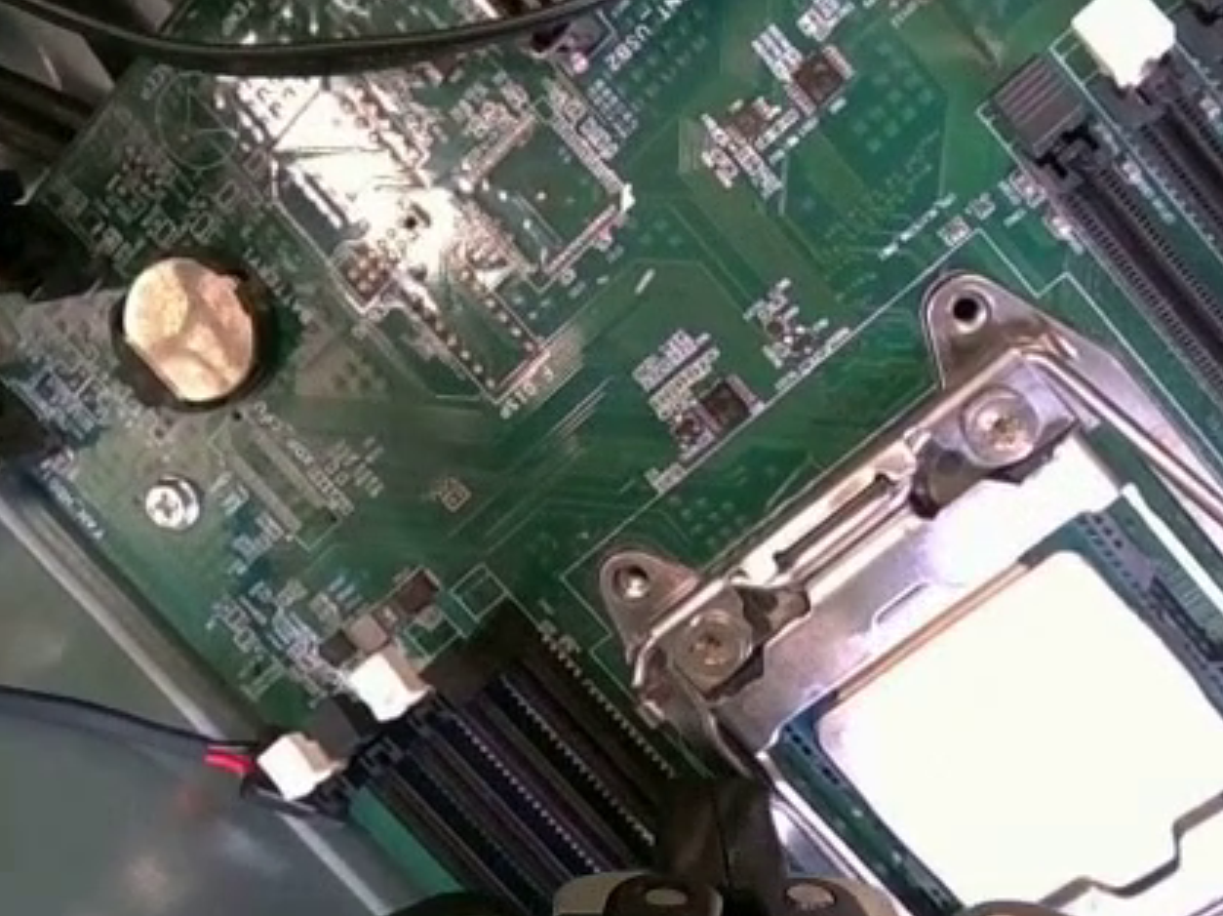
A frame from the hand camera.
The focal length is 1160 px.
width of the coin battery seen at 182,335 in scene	21 mm
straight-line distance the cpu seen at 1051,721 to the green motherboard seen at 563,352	80 mm
